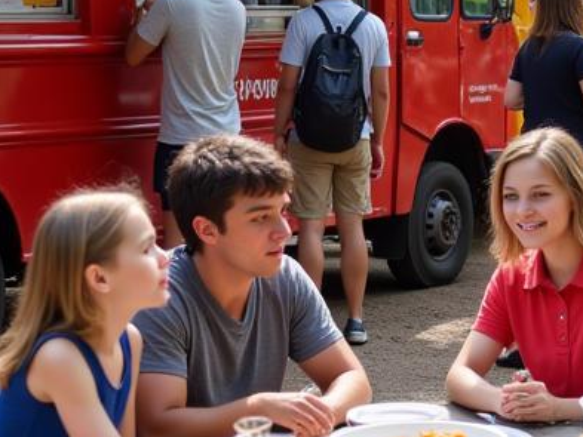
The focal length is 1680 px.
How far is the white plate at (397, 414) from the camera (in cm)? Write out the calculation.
Endpoints: (345, 416), (447, 409)
Actual size: about 22.4 cm
Size in the image = sqrt((447 - 345)^2 + (416 - 409)^2) = 102 px
Depth = focal length * actual size / size in the image = 1680 * 22.4 / 102 = 368.9 cm
